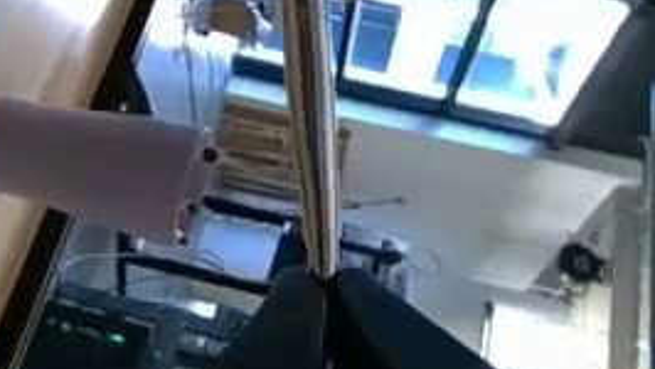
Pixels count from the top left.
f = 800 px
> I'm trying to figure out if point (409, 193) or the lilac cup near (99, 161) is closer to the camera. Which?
lilac cup near (99, 161)
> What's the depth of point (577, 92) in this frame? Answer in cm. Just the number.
466.1
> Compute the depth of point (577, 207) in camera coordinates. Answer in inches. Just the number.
200.2
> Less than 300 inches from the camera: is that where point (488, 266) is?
Yes.
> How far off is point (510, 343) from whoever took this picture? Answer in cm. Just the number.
503.1
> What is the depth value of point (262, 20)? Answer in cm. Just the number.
439.1
